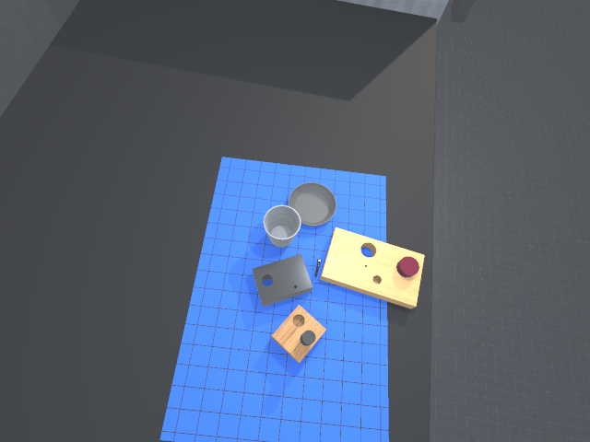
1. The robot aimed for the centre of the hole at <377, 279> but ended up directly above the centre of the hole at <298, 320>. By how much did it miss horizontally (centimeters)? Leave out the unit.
20.1
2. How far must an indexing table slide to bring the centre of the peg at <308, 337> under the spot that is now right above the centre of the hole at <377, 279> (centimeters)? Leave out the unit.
20.7
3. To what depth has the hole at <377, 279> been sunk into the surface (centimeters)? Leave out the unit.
2.8
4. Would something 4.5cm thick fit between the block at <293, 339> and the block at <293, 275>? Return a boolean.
False
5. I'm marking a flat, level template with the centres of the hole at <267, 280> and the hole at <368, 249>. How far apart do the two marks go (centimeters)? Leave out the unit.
24.6
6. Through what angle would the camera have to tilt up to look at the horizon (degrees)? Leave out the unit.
66
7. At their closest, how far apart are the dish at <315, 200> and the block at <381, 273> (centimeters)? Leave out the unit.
2.5
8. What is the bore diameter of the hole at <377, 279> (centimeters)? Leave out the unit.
2.0
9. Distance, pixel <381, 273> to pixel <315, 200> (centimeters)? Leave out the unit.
24.4
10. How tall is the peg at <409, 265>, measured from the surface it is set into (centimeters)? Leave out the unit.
2.2
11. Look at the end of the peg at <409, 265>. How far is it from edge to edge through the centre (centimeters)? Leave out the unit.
4.4
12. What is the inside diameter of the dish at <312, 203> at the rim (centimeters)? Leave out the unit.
11.6
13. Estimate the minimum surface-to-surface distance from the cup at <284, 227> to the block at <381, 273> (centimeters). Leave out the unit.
8.4
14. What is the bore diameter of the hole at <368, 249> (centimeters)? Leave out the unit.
3.7
